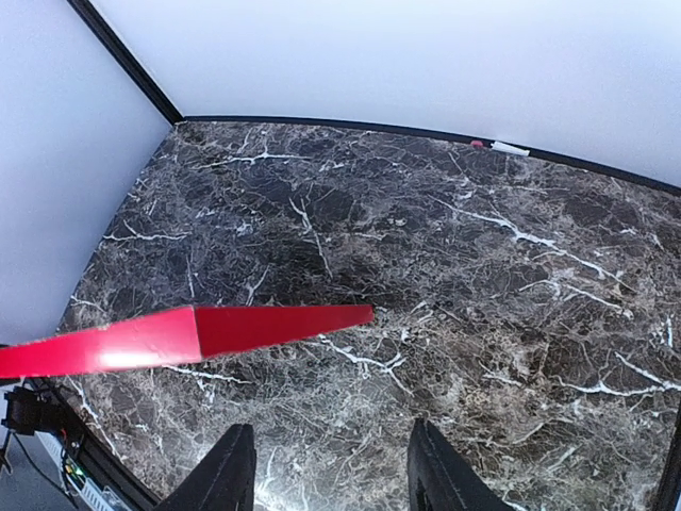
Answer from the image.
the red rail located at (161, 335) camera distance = 13.4 centimetres
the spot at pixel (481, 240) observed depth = 46.9 centimetres
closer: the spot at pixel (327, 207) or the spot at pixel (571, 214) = The spot at pixel (571, 214)
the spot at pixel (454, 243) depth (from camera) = 47.8 centimetres
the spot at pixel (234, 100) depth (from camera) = 73.8 centimetres
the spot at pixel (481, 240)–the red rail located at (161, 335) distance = 43.6 centimetres
